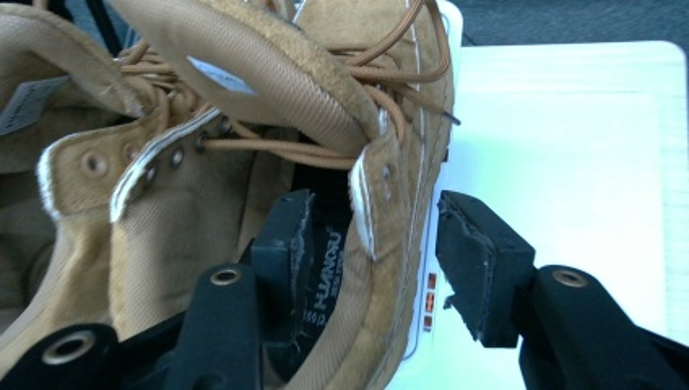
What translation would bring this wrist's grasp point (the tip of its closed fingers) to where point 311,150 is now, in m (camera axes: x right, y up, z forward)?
(-0.021, 0.023, 0.021)

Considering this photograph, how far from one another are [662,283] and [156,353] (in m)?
0.442

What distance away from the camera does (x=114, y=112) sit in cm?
16.3

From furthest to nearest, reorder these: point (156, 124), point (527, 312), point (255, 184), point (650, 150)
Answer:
point (650, 150), point (255, 184), point (156, 124), point (527, 312)

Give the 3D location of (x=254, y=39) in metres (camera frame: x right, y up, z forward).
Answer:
(-0.023, 0.039, 0.089)

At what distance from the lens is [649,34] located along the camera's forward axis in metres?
0.972

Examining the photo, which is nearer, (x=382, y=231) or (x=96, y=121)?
(x=382, y=231)

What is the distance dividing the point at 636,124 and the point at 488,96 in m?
0.149

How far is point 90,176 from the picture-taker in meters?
0.122

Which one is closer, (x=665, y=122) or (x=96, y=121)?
(x=96, y=121)

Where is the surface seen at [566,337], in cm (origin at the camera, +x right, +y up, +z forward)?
(3.5, -2.2, 5.5)

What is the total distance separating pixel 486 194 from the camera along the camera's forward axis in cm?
38.6

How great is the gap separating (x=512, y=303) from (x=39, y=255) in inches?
8.43

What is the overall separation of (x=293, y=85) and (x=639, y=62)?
452 mm

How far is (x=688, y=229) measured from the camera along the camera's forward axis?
0.345 metres

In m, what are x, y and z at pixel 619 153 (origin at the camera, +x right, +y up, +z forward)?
(0.285, 0.042, 0.362)

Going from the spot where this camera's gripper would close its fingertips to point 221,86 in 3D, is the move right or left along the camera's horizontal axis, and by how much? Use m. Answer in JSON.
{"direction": "left", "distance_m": 0.051}

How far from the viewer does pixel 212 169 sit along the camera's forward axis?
15.4cm

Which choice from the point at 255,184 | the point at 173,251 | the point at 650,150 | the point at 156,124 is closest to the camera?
the point at 173,251

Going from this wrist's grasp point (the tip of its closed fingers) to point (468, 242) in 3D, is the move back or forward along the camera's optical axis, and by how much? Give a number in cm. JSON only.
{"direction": "back", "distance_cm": 3.1}

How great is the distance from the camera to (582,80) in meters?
0.386

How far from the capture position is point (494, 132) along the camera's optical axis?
0.393 metres

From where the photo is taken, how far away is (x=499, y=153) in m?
0.388

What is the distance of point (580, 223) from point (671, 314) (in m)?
0.112

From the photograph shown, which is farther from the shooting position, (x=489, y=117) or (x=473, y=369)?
(x=489, y=117)

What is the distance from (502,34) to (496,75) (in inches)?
31.65

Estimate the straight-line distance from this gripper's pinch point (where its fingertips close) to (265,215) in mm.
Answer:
95
